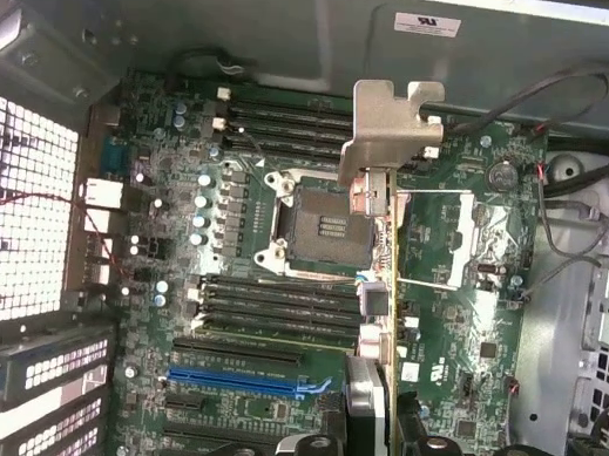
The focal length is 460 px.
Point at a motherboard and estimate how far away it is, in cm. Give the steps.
Position in the image: (249, 290)
Edge pixels: (119, 286), (520, 326)
Size in pixels = √((520 − 119)² + (326 − 286)²) = 403 px
True size ≈ 28.6 cm
Depth = focal length × true size / size in pixels = 460 × 28.6 / 403 = 32.6 cm
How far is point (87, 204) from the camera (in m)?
0.297
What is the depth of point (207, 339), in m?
0.326
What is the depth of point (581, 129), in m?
0.323
